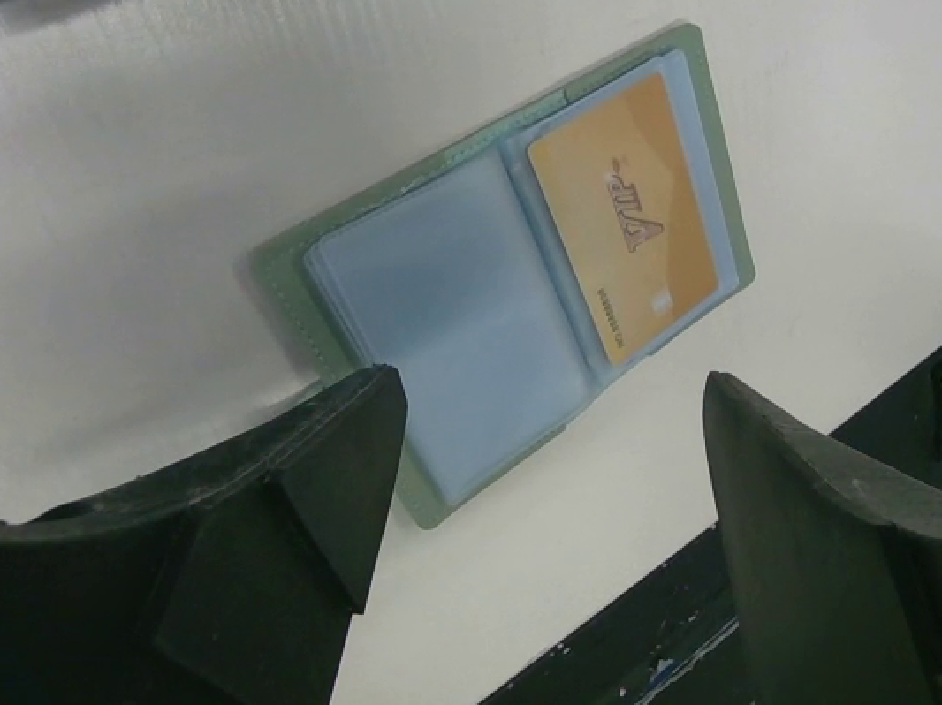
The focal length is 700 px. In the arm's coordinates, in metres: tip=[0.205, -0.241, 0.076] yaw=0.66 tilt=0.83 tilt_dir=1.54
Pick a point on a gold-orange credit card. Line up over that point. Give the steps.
Gold-orange credit card: at (621, 218)
Spot straight below the gripper: (411, 287)
Error right in the image ≈ 0.073 m
Error up in the image ≈ 0.013 m
Image right, in the arm's axes = (cos(yaw), sin(yaw)) = (cos(0.66), sin(0.66)) = (0.790, 0.613)
Image up, in the arm's axes = (-sin(yaw), cos(yaw)) = (-0.613, 0.790)
Move = error right * image right + error up * image up = 0.073 * (0.790, 0.613) + 0.013 * (-0.613, 0.790) = (0.050, 0.055) m
New position = tip + move = (0.205, -0.241) + (0.050, 0.055) = (0.255, -0.186) m
Distance to move = sqrt(0.050^2 + 0.055^2) = 0.074 m
Lined up before the move (within 0.02 m)? 0.074 >= 0.02, so no
